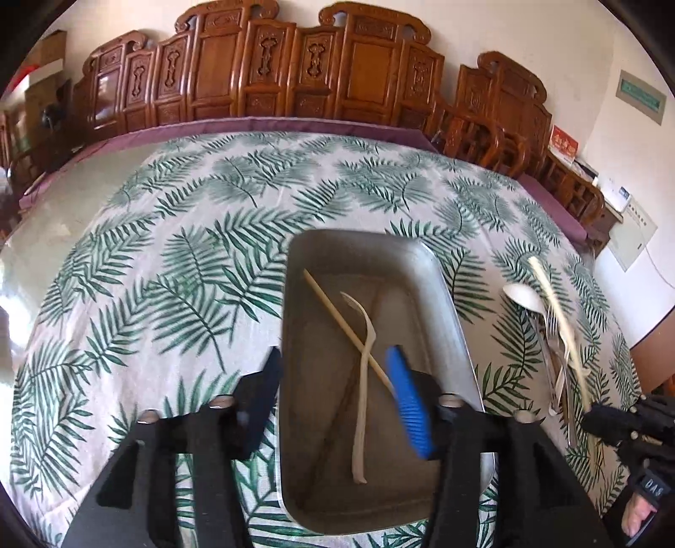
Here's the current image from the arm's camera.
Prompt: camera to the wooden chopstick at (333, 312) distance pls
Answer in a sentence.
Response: Looking through the camera, the wooden chopstick at (333, 312) is about 8.3 inches away.

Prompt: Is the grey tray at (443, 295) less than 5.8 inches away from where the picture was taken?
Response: no

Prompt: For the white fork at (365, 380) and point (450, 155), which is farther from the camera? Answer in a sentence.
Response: Of the white fork at (365, 380) and point (450, 155), the one sitting further away is point (450, 155).

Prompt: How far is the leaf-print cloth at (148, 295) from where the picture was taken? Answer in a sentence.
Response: The range from the camera to the leaf-print cloth at (148, 295) is 8.0 inches.

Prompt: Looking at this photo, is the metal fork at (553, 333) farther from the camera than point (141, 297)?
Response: yes

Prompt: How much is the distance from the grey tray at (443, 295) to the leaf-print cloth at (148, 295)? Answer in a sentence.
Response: The distance of the grey tray at (443, 295) from the leaf-print cloth at (148, 295) is about 10.4 inches.

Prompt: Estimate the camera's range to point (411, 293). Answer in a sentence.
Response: Seen from the camera, point (411, 293) lies at a depth of 9.5 inches.

